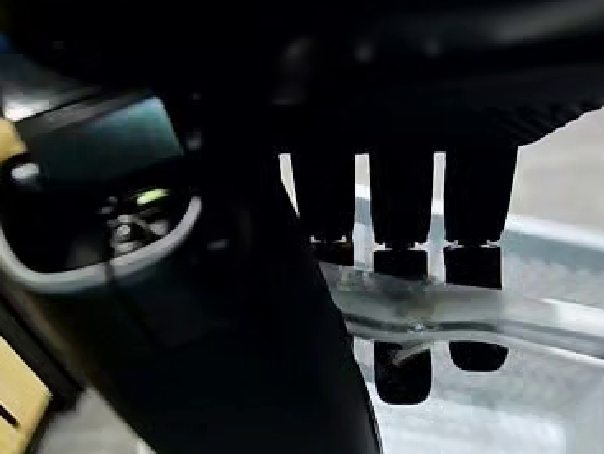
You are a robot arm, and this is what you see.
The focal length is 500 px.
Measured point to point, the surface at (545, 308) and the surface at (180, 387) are 8.0 centimetres apart.
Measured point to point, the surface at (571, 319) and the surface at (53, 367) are 116.7 centimetres apart.
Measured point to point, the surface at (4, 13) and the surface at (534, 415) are 47.0 centimetres apart.
